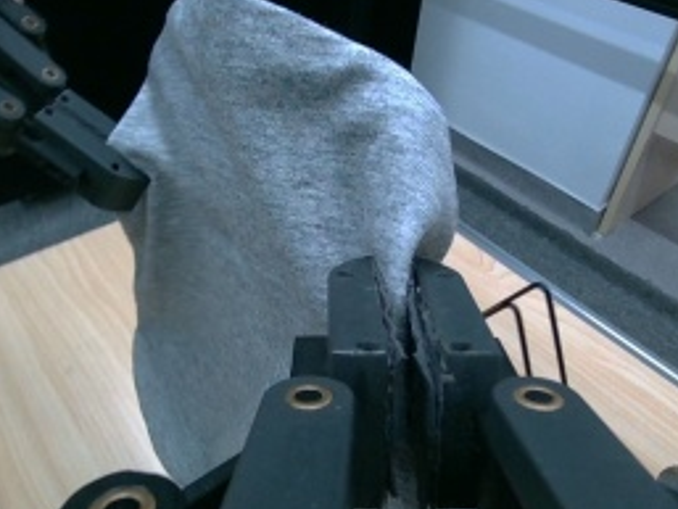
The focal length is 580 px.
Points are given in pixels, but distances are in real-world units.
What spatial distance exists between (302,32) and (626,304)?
1.426m

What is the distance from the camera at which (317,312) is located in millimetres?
120

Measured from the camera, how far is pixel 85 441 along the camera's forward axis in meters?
0.432

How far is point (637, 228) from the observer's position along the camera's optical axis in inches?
61.98

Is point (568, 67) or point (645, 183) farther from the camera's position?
point (645, 183)

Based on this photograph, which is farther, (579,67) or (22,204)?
(22,204)

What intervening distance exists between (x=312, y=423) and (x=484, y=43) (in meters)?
1.665

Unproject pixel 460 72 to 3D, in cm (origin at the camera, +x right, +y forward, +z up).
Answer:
(35.3, 167.4, 52.8)

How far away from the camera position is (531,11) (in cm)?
142.4

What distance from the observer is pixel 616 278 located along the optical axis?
142.7 cm

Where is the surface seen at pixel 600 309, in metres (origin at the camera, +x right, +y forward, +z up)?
(0.618, 1.346, -0.132)

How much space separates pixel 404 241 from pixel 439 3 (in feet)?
5.580

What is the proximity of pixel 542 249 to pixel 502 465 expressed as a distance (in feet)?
5.022

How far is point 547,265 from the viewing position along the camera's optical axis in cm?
145.8

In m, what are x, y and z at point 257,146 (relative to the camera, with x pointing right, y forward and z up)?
(-0.019, 0.137, 0.026)

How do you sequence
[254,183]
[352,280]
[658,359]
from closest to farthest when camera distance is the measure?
[352,280] < [254,183] < [658,359]

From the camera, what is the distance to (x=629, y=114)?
4.405ft

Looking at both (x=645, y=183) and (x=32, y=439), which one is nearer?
(x=32, y=439)

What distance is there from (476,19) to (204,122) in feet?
5.153

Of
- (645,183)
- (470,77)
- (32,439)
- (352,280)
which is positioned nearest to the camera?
(352,280)

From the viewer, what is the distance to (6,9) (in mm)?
203

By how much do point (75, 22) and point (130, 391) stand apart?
993mm

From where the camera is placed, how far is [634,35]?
4.132ft
